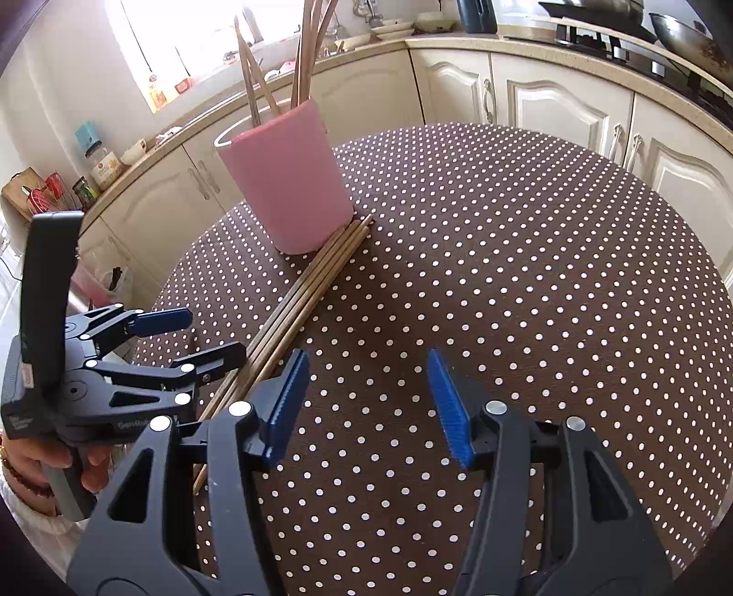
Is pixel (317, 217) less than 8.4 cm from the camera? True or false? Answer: False.
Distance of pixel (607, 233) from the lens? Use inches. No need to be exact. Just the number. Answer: 6
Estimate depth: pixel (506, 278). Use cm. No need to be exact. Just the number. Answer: 17
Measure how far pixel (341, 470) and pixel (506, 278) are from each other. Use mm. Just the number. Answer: 153
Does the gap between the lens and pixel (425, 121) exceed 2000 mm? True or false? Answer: False.
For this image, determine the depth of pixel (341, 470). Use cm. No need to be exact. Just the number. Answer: 12
